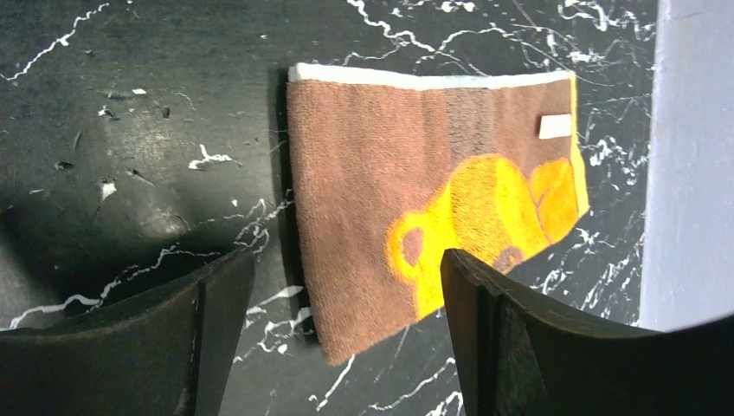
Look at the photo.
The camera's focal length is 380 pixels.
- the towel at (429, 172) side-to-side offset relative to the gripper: Right by 4 centimetres.
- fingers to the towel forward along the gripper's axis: 6 centimetres.
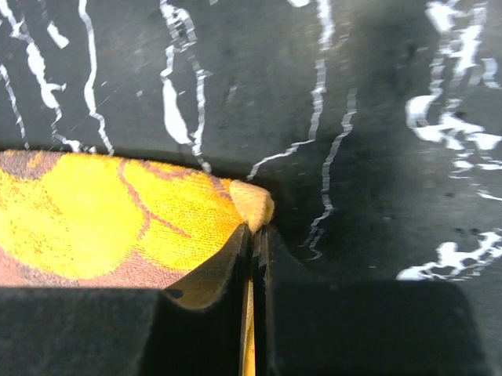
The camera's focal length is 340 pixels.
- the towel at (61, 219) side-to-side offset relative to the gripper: Left by 11 centimetres.
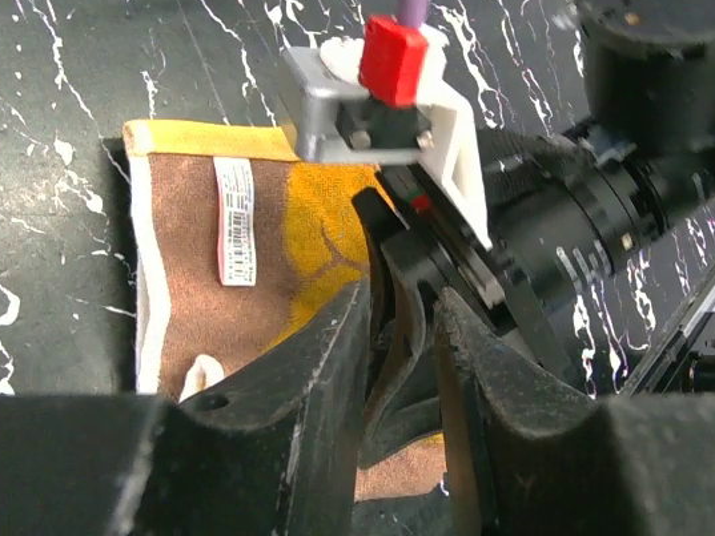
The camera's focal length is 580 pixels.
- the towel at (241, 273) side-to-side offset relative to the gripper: Left by 6 centimetres.
